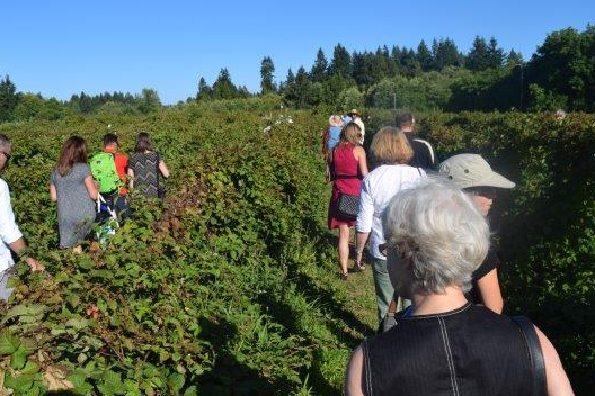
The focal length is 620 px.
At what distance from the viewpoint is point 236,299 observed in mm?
5111

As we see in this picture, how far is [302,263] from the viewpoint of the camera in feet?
23.7

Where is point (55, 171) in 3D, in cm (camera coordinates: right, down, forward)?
(-246, -27, 625)

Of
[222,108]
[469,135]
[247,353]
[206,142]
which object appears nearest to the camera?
[247,353]

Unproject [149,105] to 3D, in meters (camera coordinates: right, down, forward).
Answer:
(-17.79, -11.15, 73.89)

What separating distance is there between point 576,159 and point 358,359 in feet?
18.0

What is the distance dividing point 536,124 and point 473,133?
288 centimetres

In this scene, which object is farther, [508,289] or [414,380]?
[508,289]

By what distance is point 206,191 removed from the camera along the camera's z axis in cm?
549

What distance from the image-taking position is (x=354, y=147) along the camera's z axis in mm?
6962

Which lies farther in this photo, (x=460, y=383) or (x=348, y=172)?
(x=348, y=172)

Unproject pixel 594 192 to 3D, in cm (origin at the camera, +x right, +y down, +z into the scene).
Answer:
(272, -5, 567)

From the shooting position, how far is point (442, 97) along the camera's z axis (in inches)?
2705

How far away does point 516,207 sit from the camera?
286 inches

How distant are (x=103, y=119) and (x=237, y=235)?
30568mm

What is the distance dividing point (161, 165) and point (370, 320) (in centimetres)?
399

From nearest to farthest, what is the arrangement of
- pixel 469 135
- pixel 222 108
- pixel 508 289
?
pixel 508 289, pixel 469 135, pixel 222 108

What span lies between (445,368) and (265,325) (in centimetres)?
358

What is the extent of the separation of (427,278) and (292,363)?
3014mm

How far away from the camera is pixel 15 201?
6.64m

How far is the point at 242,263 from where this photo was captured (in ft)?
20.1

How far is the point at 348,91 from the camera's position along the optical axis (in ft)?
210

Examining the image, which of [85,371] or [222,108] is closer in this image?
[85,371]
